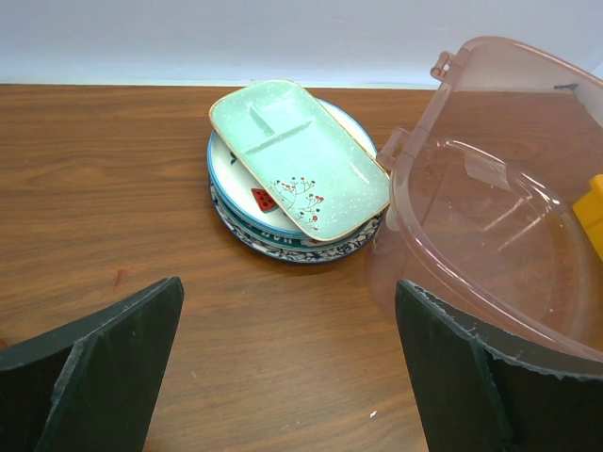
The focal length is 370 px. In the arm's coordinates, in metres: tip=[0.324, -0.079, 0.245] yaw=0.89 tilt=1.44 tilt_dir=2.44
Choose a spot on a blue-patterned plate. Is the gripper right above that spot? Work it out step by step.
Blue-patterned plate: at (361, 237)
Spot straight below the gripper: (250, 394)
Gap right in the picture ≈ 0.110 m
Gap up in the picture ≈ 0.163 m
Picture right, in the arm's axes = (cos(yaw), sin(yaw)) = (cos(0.89), sin(0.89)) = (0.629, 0.777)
Picture up, in the arm's axes = (-sin(yaw), cos(yaw)) = (-0.777, 0.629)
Move = gap right * picture right + gap up * picture up = 0.110 * (0.629, 0.777) + 0.163 * (-0.777, 0.629) = (-0.057, 0.188) m
Goal = tip + move = (0.324, -0.079) + (-0.057, 0.188) = (0.267, 0.109) m
Length of the move = sqrt((-0.057)^2 + 0.188^2) = 0.196 m
Lined up (within 0.02 m)? 0.196 >= 0.02, so no
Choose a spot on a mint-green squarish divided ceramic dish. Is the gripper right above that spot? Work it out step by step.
Mint-green squarish divided ceramic dish: at (318, 174)
Spot straight below the gripper: (250, 394)
Gap right in the picture ≈ 0.056 m
Gap up in the picture ≈ 0.225 m
Picture right, in the arm's axes = (cos(yaw), sin(yaw)) = (cos(0.89), sin(0.89)) = (0.629, 0.777)
Picture up, in the arm's axes = (-sin(yaw), cos(yaw)) = (-0.777, 0.629)
Move = gap right * picture right + gap up * picture up = 0.056 * (0.629, 0.777) + 0.225 * (-0.777, 0.629) = (-0.140, 0.185) m
Goal = tip + move = (0.324, -0.079) + (-0.140, 0.185) = (0.184, 0.106) m
Length of the move = sqrt((-0.140)^2 + 0.185^2) = 0.232 m
Lined up (within 0.02 m)? 0.232 >= 0.02, so no
